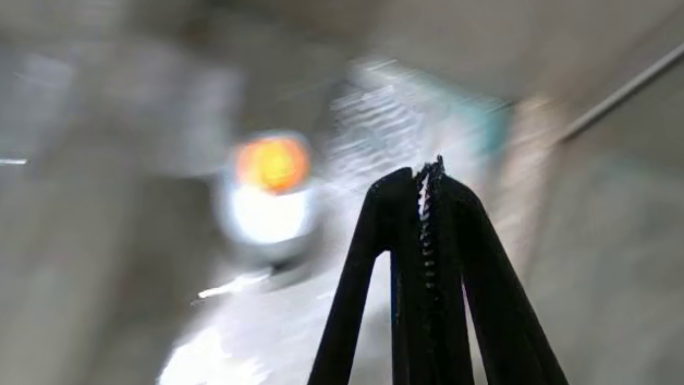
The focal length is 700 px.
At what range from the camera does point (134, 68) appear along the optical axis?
0.688 metres

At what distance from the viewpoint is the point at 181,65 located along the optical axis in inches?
27.24

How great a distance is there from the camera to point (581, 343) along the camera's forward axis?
668mm

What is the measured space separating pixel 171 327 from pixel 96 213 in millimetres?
125

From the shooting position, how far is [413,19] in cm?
60.6

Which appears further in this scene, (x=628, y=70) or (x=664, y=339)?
(x=664, y=339)

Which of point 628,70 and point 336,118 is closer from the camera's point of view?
point 628,70

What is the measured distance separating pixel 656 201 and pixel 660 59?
0.279 m

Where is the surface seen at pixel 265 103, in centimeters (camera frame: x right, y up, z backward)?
(-7.7, 8.9, -70.5)

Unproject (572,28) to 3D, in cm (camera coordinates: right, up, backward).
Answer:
(17.2, 12.3, -53.0)

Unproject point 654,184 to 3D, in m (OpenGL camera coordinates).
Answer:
(0.320, 0.008, -0.717)

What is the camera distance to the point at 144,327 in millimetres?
646

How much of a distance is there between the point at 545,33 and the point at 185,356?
41.8 cm

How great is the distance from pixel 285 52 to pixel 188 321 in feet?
0.920

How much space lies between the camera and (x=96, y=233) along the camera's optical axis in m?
0.621

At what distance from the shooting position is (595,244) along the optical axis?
0.694 meters

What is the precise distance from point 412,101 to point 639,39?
0.255 m

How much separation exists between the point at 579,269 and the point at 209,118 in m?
0.391

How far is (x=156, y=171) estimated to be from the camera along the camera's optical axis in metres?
0.673

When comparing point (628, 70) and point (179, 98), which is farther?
point (179, 98)

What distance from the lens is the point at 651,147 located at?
0.684 meters
